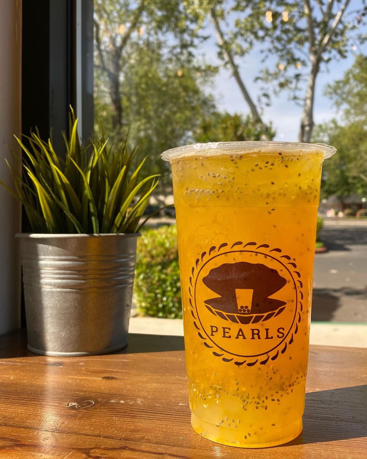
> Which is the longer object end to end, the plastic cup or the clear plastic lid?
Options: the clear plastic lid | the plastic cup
the plastic cup
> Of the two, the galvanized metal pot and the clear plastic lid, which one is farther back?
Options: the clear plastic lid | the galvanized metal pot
the galvanized metal pot
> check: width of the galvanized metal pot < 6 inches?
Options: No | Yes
Yes
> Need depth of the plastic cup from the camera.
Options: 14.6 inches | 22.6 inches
14.6 inches
